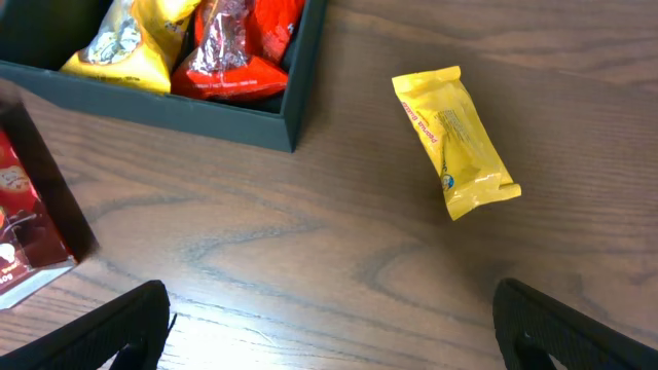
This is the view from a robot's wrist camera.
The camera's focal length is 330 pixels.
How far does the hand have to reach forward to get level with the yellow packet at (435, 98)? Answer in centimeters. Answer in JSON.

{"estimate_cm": 20.5}

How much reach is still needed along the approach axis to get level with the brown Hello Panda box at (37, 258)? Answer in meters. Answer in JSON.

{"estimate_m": 0.113}

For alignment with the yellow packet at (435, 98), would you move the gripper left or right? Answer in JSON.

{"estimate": "right"}

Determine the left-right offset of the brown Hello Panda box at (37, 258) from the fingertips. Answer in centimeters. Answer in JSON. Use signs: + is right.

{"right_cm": -20.0}

